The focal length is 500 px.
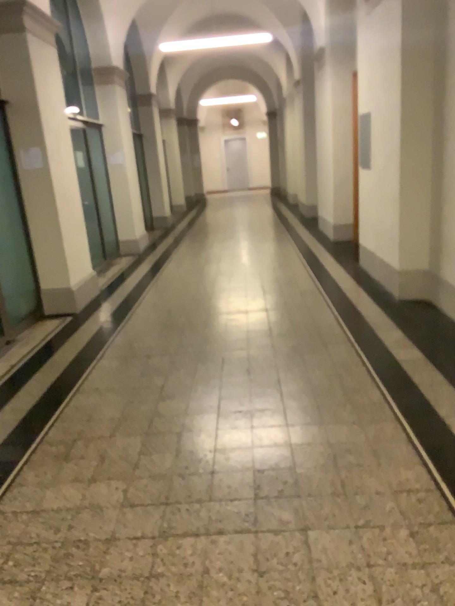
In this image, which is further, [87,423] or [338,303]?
[338,303]

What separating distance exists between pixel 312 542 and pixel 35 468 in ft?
4.81

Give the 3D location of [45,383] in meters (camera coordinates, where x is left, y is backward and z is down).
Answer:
(1.32, -3.61, 0.64)

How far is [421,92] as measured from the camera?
434cm

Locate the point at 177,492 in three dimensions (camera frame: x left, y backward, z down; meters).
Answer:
(0.23, -2.29, 0.91)

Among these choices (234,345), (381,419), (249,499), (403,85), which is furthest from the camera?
(403,85)

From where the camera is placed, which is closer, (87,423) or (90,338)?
(87,423)

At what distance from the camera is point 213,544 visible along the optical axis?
1964mm

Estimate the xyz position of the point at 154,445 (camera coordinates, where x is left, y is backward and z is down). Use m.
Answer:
(0.39, -2.70, 0.81)

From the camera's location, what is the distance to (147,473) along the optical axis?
2453 millimetres

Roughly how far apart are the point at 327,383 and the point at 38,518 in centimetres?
186

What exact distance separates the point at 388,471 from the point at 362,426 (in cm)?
41

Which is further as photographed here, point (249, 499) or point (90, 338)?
point (90, 338)

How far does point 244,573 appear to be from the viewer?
1820 millimetres

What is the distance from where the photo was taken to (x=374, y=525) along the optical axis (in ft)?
6.50

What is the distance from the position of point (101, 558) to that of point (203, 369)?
5.83 feet

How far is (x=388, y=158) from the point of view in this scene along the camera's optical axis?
193 inches

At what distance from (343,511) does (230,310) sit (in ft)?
9.69

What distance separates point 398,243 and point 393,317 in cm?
83

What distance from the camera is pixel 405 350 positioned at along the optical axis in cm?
360

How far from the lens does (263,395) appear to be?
315 cm

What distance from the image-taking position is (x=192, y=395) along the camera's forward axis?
10.6 ft

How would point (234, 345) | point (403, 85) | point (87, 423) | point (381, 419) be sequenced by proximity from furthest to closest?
point (403, 85) > point (234, 345) > point (87, 423) > point (381, 419)
